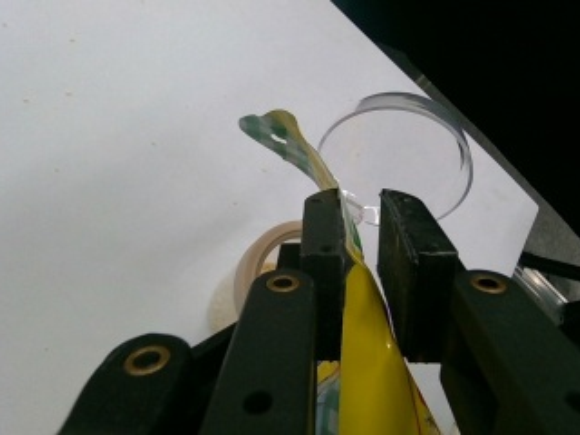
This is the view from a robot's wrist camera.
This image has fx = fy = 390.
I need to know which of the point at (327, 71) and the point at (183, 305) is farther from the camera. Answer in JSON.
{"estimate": "point at (327, 71)"}

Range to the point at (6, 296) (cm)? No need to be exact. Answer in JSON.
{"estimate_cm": 25}

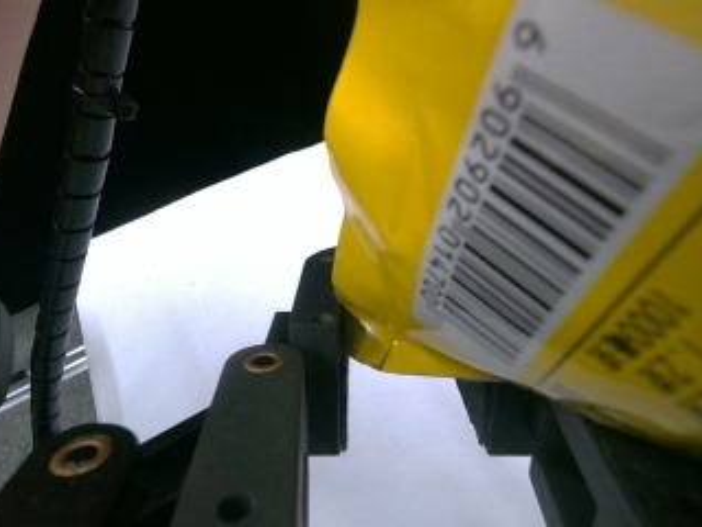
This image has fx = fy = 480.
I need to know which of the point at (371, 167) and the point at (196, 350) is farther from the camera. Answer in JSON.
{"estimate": "point at (196, 350)"}

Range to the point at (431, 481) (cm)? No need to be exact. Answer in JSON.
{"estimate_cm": 20}

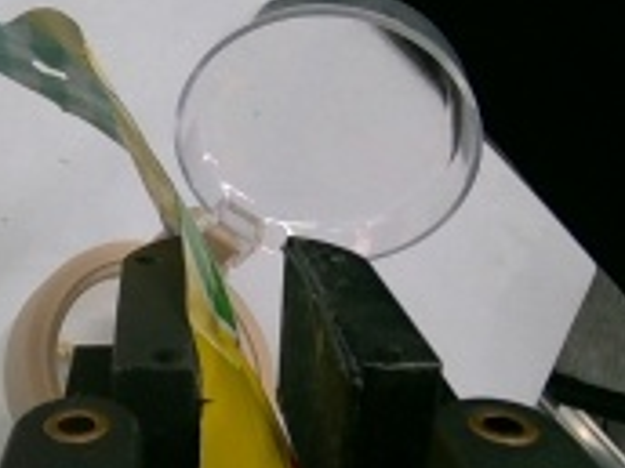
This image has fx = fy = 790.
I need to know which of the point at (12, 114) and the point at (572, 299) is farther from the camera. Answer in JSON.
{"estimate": "point at (572, 299)"}

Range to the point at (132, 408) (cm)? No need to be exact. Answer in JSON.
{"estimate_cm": 8}

